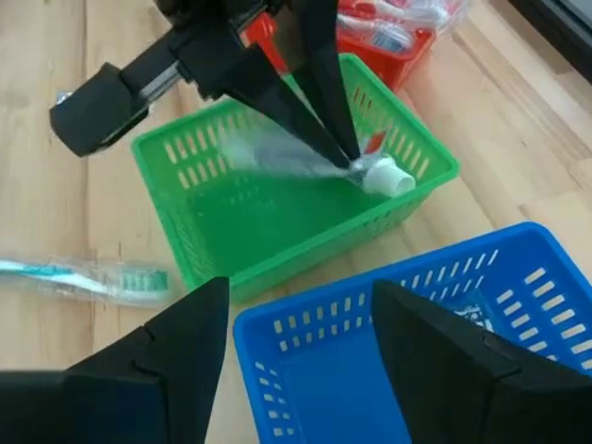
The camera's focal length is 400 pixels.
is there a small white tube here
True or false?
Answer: True
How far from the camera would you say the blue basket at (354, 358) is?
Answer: 0.216 meters
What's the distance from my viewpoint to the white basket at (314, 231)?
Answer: I can't spot any white basket.
